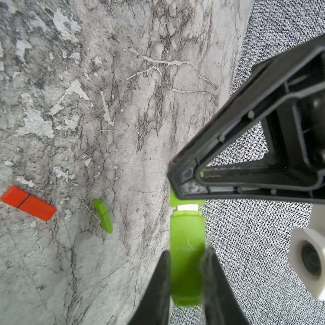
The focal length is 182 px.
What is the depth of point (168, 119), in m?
0.389
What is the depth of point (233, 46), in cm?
57.4
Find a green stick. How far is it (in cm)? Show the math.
Pixel: (186, 233)
Edges: (170, 249), (204, 249)
Span in the image = 204 − 170 = 34 px
Actual span ≈ 1.7 cm
Distance = focal length × actual span ÷ span in the image = 182 × 1.7 ÷ 34 = 9.1 cm
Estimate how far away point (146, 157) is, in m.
0.359
